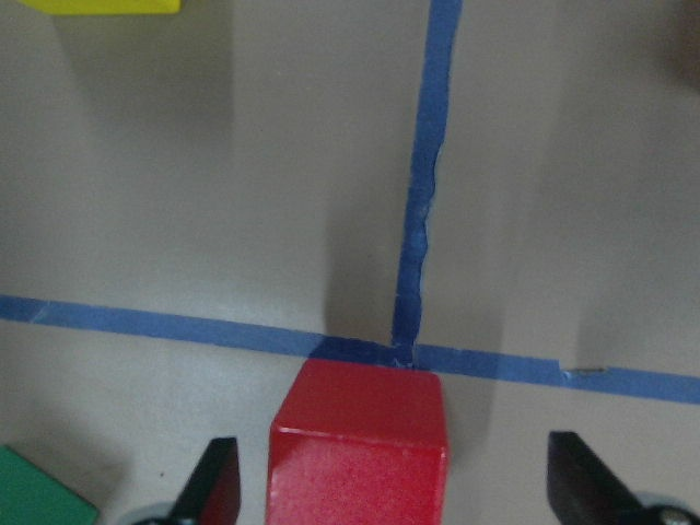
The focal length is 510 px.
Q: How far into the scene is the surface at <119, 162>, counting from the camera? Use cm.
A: Close to 18.0cm.
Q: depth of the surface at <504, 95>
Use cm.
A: That's 16.3cm.
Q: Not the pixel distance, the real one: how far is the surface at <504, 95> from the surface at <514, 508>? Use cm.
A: roughly 14.7cm
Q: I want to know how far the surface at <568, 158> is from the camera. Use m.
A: Around 0.164m.
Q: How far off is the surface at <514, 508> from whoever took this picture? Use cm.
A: 18.9cm, roughly.
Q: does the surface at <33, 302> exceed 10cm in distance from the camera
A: yes
